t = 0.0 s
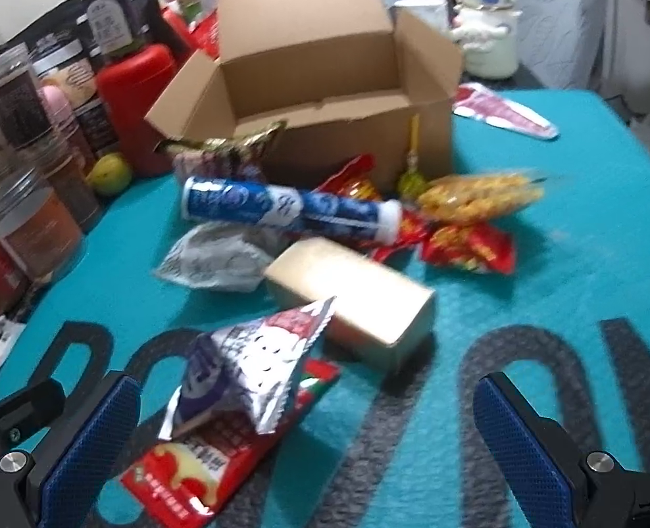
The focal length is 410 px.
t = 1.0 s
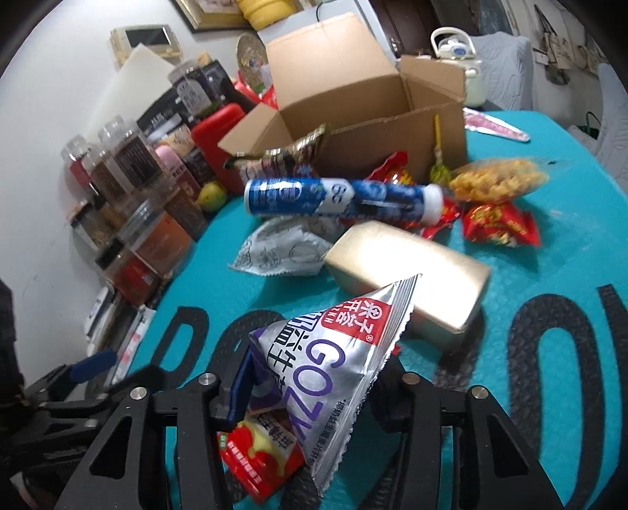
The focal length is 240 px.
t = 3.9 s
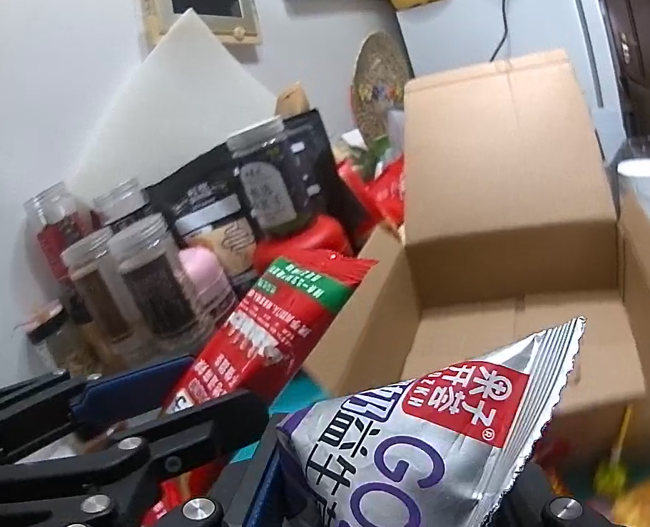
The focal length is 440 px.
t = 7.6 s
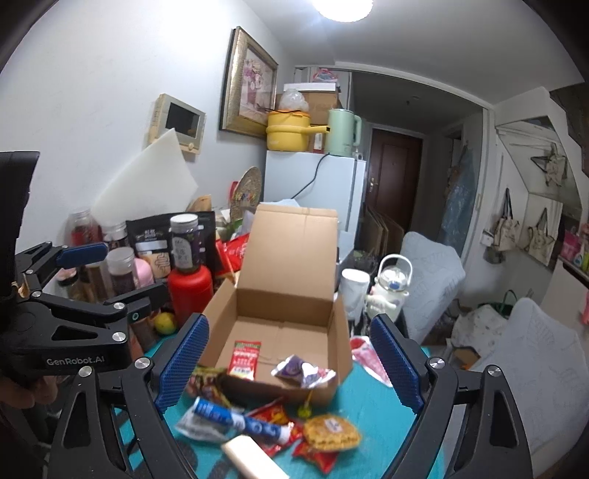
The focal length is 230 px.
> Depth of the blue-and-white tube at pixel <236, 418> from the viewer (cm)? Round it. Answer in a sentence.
From where the picture was taken, the blue-and-white tube at pixel <236, 418> is about 25 cm away.
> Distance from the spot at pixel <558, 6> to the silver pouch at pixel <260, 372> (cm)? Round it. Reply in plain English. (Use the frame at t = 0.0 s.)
Straight-line distance, the silver pouch at pixel <260, 372> to the spot at pixel <558, 6>: 79 cm.
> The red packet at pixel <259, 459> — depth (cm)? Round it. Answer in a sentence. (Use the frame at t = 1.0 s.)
Along the camera's viewing axis, the red packet at pixel <259, 459> is 11 cm out.
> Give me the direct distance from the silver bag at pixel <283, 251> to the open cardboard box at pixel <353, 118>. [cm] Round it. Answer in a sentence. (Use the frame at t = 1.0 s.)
Going straight from the silver bag at pixel <283, 251> to the open cardboard box at pixel <353, 118> covers 34 cm.
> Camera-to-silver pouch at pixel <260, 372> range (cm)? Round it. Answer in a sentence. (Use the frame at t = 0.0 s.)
The distance between the lens and the silver pouch at pixel <260, 372> is 16 cm.
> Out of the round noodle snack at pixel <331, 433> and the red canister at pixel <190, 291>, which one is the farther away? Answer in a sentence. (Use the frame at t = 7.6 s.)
Between the round noodle snack at pixel <331, 433> and the red canister at pixel <190, 291>, the one lying at greater depth is the red canister.
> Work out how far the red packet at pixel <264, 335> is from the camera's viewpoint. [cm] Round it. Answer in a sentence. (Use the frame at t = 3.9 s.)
The estimated depth of the red packet at pixel <264, 335> from the camera is 15 cm.
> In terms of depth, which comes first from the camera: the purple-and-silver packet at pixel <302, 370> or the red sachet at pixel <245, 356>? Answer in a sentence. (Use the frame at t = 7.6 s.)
The purple-and-silver packet at pixel <302, 370> and the red sachet at pixel <245, 356> differ in depth, and the closer of them is the purple-and-silver packet.
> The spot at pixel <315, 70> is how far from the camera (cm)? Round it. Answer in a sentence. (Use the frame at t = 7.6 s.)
The scene depth at the spot at pixel <315, 70> is 132 cm.
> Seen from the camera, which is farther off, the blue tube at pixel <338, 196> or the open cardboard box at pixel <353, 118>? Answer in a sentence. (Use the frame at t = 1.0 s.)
Given the blue tube at pixel <338, 196> and the open cardboard box at pixel <353, 118>, the farther one from the lens is the open cardboard box.
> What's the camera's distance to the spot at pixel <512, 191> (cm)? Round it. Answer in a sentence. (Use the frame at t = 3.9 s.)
Relative to the camera, the spot at pixel <512, 191> sits at a depth of 43 cm.
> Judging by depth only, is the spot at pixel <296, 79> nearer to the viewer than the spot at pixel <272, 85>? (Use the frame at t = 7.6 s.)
no
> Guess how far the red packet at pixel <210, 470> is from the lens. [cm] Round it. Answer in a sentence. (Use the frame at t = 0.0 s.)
Seen from the camera, the red packet at pixel <210, 470> lies at a depth of 19 cm.
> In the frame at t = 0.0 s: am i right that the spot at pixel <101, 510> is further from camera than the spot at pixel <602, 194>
no
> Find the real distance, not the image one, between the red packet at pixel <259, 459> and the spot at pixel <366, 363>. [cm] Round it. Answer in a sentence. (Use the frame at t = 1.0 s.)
The estimated distance from the spot at pixel <366, 363> to the red packet at pixel <259, 459> is 11 cm.
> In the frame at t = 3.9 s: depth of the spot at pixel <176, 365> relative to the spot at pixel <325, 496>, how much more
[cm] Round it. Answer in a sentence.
Relative to the spot at pixel <325, 496>, the spot at pixel <176, 365> is further back by 10 cm.
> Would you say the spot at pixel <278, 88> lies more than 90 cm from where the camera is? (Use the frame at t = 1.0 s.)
no
